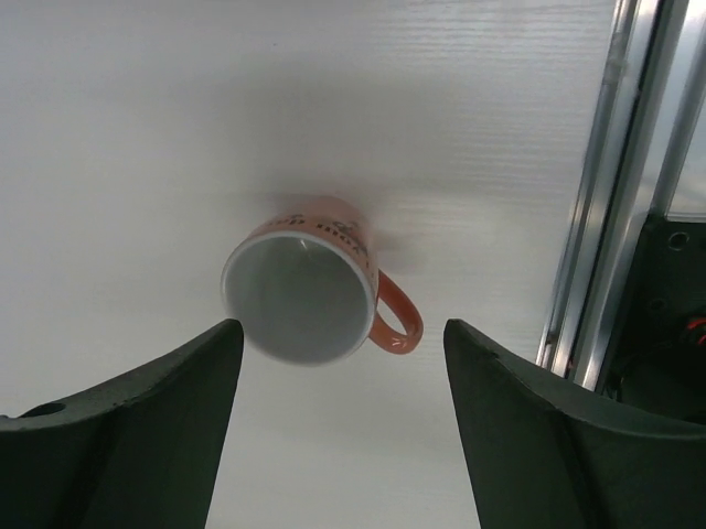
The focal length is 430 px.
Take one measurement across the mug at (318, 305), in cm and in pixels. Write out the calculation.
Physical span ≈ 6.8 cm
Edges: (271, 221), (346, 354)
Span in the image = √((346 - 271)² + (354 - 221)²) = 153 px
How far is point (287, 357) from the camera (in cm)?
20.1
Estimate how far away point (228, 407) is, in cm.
13.0
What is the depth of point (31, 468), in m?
0.050
